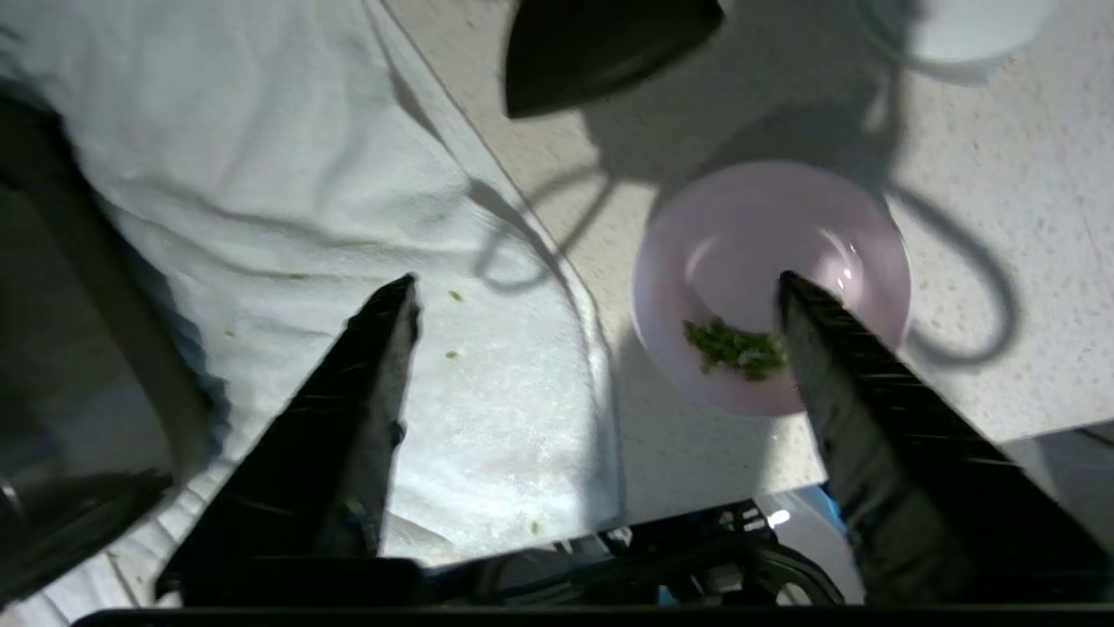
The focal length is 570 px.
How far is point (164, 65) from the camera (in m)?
0.343
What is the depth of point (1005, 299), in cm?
26.1
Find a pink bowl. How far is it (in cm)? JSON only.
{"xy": [748, 235], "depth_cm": 27.8}
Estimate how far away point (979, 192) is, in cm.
25.0
